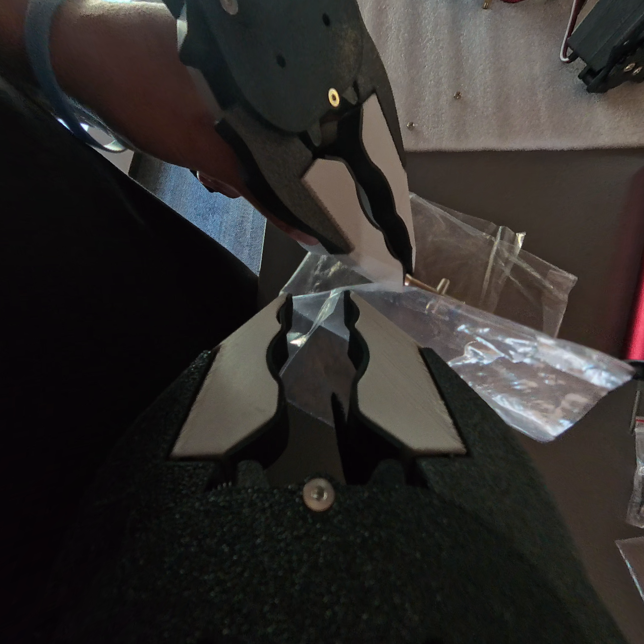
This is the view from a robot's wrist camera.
From the lens, the point at column 582, row 490 is about 14.8 centimetres away.
In this photo, of the point at column 391, row 615 and the point at column 363, row 460, the one closer to the camera is the point at column 391, row 615.
The scene depth at the point at column 99, row 377 is 13.9 centimetres.
From the point at column 582, row 490 to the point at column 238, row 390 it is 19.5 centimetres.
The camera's distance to the point at column 238, row 390 comes out to 7.8 centimetres.
Of the point at column 237, row 120 and the point at column 541, row 154, nearest the camera position is the point at column 237, row 120.
A straight line from the point at column 237, row 120 to the point at column 391, row 615 would be 12.7 centimetres long.
